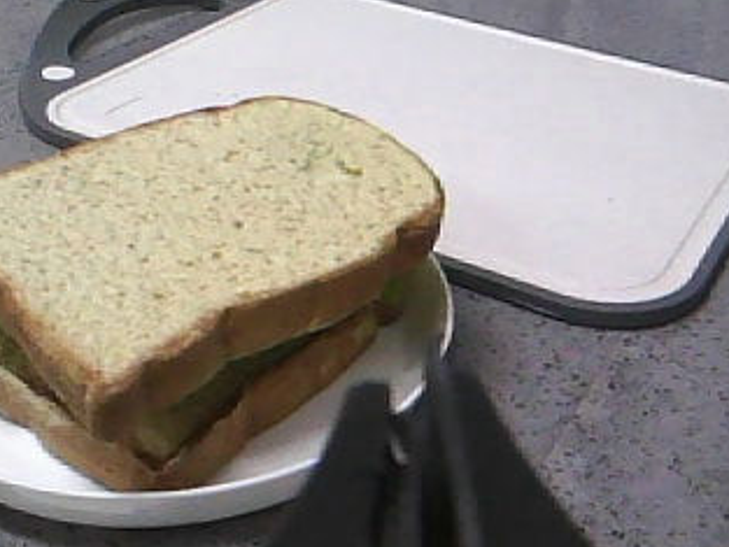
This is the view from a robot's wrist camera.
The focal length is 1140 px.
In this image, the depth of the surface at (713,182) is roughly 497 mm.
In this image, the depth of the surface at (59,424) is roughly 333 mm.
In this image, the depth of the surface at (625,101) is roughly 567 mm.
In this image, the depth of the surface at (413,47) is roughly 613 mm.
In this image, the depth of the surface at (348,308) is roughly 334 mm.
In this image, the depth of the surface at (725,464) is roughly 357 mm.
